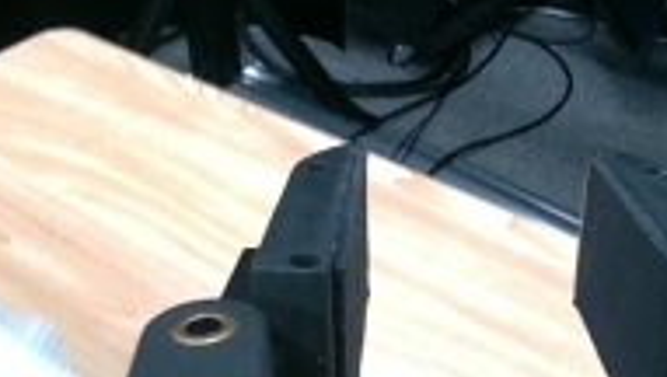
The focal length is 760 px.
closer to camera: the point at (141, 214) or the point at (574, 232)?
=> The point at (141, 214)
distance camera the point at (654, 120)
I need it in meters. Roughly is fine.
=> 1.6 m
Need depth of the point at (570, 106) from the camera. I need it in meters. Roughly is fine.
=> 1.6 m
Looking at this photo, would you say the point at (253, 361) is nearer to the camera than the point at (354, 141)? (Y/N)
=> Y
